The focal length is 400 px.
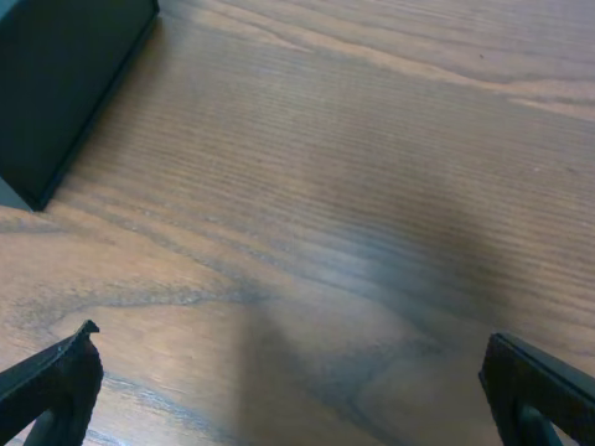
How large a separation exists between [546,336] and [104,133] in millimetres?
264

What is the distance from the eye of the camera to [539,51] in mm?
305

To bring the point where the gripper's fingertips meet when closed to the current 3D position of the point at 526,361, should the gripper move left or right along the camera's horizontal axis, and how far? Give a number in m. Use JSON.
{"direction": "right", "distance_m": 0.047}

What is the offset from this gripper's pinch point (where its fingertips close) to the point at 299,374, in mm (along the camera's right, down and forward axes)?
(3, 33, 85)

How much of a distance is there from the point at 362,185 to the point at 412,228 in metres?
0.037

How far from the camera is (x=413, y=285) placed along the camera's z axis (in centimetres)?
20.4

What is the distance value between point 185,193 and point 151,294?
5.9 centimetres

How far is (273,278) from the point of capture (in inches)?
7.91

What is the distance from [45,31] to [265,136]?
0.405ft

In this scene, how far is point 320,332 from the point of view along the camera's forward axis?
0.189 metres

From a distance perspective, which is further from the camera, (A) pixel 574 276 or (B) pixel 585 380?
(A) pixel 574 276

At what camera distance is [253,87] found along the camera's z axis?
26.6 cm

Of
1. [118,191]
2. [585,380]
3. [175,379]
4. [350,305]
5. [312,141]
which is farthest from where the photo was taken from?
[312,141]

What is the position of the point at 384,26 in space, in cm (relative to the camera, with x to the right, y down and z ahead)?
(6.7, -15.0, 30.6)

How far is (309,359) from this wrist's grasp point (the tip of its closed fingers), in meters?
0.092

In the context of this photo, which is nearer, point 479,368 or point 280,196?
point 479,368

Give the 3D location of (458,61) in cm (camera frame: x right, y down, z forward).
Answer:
(11.6, -11.7, 29.2)

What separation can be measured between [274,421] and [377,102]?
0.657 ft

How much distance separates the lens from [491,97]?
276 mm

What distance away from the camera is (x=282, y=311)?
0.193 meters

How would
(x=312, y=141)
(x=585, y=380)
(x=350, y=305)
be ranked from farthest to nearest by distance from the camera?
(x=312, y=141) > (x=350, y=305) > (x=585, y=380)

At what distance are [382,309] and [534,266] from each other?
88 mm

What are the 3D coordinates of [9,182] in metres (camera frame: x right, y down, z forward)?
(-0.137, -0.019, 0.186)

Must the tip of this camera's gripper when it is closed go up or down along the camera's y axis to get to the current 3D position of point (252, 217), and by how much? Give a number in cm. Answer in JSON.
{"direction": "up", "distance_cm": 3.7}

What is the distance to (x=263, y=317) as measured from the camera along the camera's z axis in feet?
0.625

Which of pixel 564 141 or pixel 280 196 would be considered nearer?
pixel 280 196

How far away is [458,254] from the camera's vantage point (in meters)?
0.215
